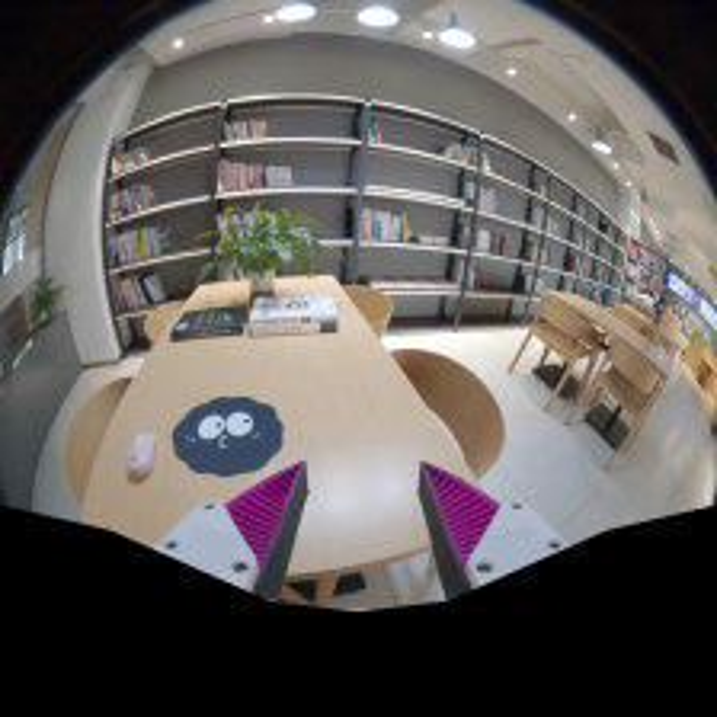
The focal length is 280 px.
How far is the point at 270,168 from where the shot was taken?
174.2cm

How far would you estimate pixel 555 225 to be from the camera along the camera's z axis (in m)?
2.608

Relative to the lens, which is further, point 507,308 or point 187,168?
point 507,308

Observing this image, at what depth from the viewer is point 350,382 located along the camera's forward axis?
64.1cm

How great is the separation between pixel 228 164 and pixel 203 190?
1.232 feet

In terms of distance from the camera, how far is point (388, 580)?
2.676 ft

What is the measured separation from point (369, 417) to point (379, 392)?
0.090 m

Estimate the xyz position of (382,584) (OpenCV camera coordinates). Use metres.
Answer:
(0.090, 0.869, 0.802)

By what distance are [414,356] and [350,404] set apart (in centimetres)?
33.9

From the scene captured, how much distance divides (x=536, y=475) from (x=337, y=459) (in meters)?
1.415

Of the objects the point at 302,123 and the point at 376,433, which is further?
the point at 302,123

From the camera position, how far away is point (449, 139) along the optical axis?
1978 mm

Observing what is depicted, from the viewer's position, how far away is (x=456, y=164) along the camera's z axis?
78.58 inches

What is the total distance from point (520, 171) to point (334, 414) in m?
3.420

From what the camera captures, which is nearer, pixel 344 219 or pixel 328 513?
pixel 328 513

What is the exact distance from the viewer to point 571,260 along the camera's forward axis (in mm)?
2996

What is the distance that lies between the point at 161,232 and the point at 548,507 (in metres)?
3.325

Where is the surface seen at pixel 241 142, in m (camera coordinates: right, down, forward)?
(-0.868, -1.590, 1.452)

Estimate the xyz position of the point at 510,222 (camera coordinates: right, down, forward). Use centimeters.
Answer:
(158.2, -141.3, 236.3)

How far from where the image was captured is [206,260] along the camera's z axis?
2106 millimetres

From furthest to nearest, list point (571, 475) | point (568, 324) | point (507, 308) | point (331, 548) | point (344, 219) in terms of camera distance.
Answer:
point (507, 308), point (344, 219), point (568, 324), point (571, 475), point (331, 548)

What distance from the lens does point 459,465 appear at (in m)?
0.445

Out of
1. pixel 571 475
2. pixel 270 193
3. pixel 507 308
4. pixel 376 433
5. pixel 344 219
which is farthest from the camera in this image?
pixel 507 308
